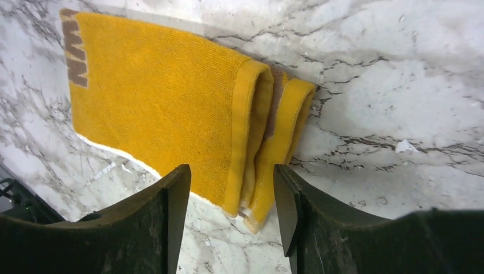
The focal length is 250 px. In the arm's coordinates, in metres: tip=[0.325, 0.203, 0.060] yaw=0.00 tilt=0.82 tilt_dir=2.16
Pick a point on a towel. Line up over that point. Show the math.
Towel: pixel (178, 102)
Going straight down, the gripper lands at: (251, 159)
Gap right in the image ≈ -0.066 m
Gap up in the image ≈ 0.036 m
Image right, in the arm's axes = (cos(yaw), sin(yaw)) = (cos(0.00), sin(0.00)) = (1.000, 0.000)
Image up, in the arm's axes = (-sin(yaw), cos(yaw)) = (0.000, 1.000)
Move = gap right · image right + gap up · image up = -0.066 · (1.000, 0.000) + 0.036 · (0.000, 1.000) = (-0.066, 0.036) m
New position = tip + move = (0.325, 0.203) + (-0.066, 0.036) = (0.259, 0.239) m
Length of the move = √((-0.066)² + 0.036²) = 0.075 m
Lined up to begin with (within 0.02 m)? 0.075 ≥ 0.02, so no
